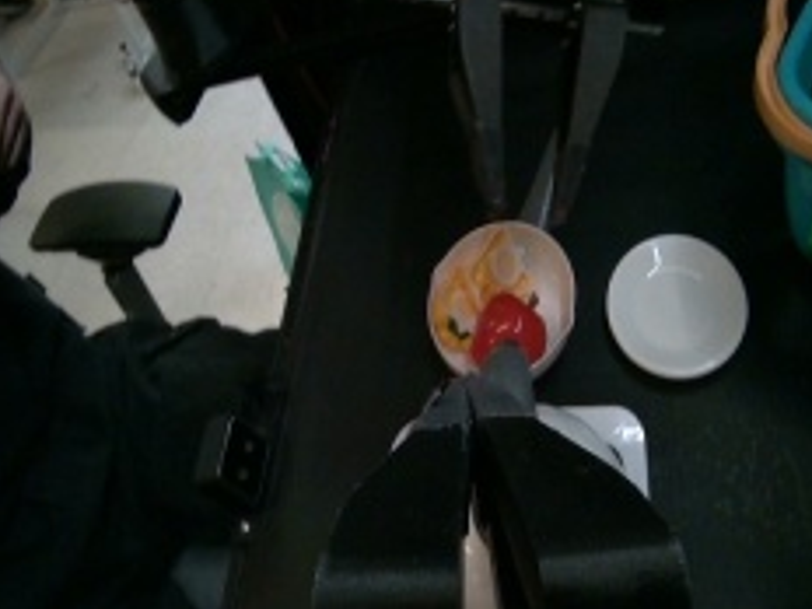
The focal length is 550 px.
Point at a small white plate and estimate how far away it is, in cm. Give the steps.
Position in the image: (677, 306)
Edges: (628, 355), (722, 261)
Size in the image = sqrt((722 - 628)**2 + (355 - 261)**2) = 133 px
True size ~ 9.6 cm
Distance from the camera = focal length * true size / size in the image = 550 * 9.6 / 133 = 39.7 cm
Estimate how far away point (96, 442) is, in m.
0.668
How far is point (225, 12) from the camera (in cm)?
77.7
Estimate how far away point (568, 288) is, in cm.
43.2
